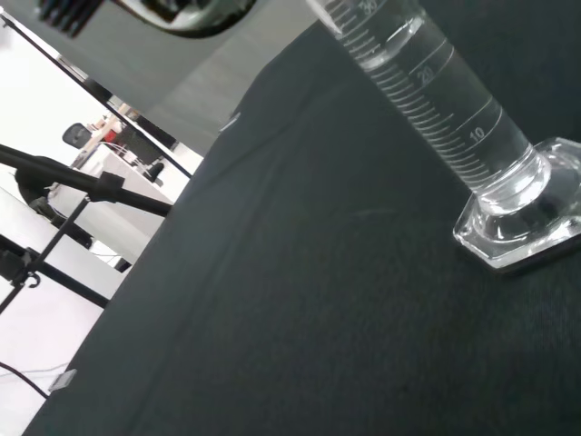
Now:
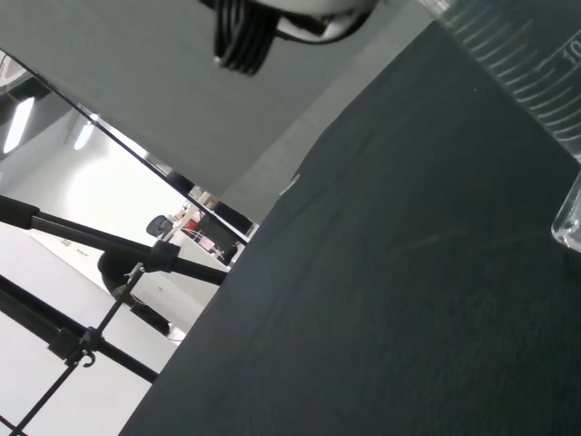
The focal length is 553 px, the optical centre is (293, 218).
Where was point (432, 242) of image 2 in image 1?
[365, 215]
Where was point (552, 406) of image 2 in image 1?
[437, 348]
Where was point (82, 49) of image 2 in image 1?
out of view
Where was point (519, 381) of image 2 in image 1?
[419, 331]
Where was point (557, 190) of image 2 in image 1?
[458, 191]
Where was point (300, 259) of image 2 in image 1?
[249, 207]
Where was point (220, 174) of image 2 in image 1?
[147, 90]
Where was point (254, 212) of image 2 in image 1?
[182, 130]
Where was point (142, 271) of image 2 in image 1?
[88, 200]
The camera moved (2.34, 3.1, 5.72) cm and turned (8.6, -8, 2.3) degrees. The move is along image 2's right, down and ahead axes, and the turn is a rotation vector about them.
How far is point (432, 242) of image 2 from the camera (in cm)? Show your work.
Match in image 1: (365, 215)
Lens distortion: small
With the camera's turn undone = (365, 215) rotated by (-8.6, 8, -2.3) degrees = (448, 295)
Parallax in y = 295 - 242 = 53 px
Pixels from centre = 295 - 218 = 77 px
Depth = (focal length · move down - pixels from centre · move ahead) / parallax = (553 · 3.1 - 77 · 5.72) / 53 = (1714.3 - 440.44) / 53 = 1273.86 / 53 = 24.0 cm
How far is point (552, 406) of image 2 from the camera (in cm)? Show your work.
Match in image 1: (437, 348)
Lens distortion: small
With the camera's turn undone = (437, 348) rotated by (-8.6, 8, -2.3) degrees = (540, 441)
Parallax in y = 441 - 406 = 35 px
Pixels from centre = 441 - 218 = 223 px
Depth = (focal length · move down - pixels from centre · move ahead) / parallax = (553 · 3.1 - 223 · 5.72) / 35 = (1714.3 - 1275.56) / 35 = 438.74 / 35 = 12.5 cm
